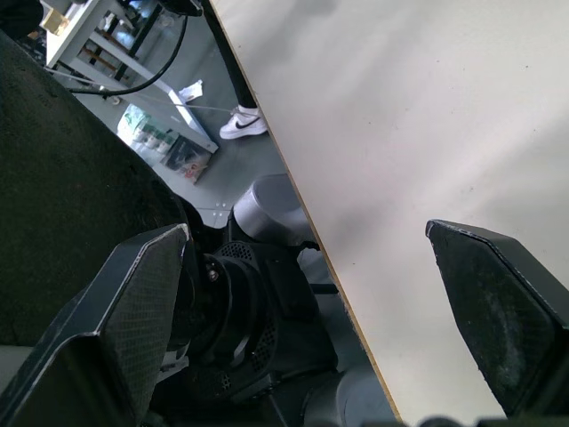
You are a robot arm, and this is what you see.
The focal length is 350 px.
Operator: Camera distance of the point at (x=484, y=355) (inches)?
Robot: 3
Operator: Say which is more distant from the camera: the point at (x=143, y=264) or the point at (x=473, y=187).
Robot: point at (x=473, y=187)
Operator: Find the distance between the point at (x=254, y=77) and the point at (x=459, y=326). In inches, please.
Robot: 11
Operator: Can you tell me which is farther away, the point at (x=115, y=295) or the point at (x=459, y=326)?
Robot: point at (x=459, y=326)
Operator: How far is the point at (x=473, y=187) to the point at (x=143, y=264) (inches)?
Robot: 5
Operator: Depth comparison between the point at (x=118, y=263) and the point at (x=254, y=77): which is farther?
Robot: point at (x=254, y=77)
